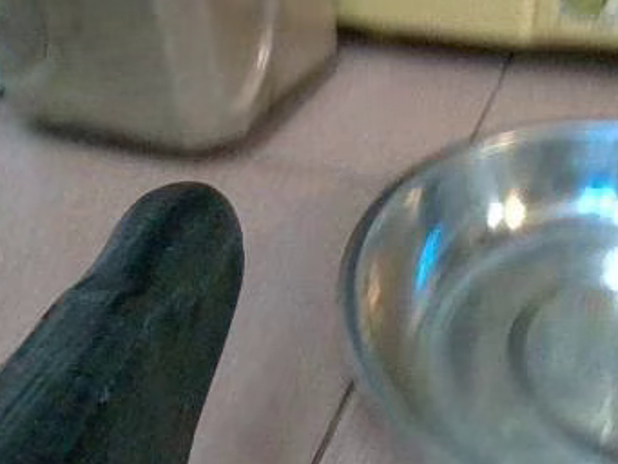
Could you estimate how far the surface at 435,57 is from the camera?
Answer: Approximately 350 mm
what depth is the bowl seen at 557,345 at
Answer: Approximately 203 mm
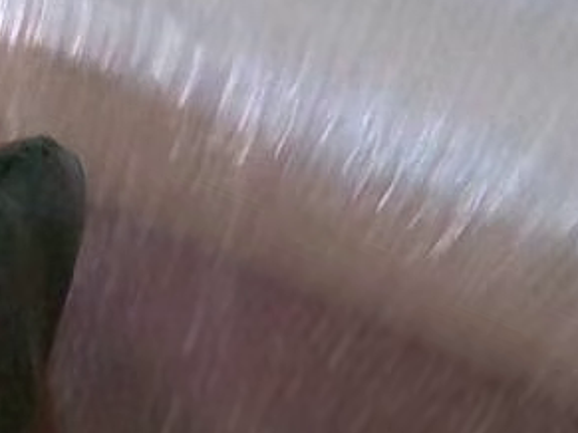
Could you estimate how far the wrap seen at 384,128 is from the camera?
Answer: Approximately 290 mm
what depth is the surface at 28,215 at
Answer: Approximately 79 mm
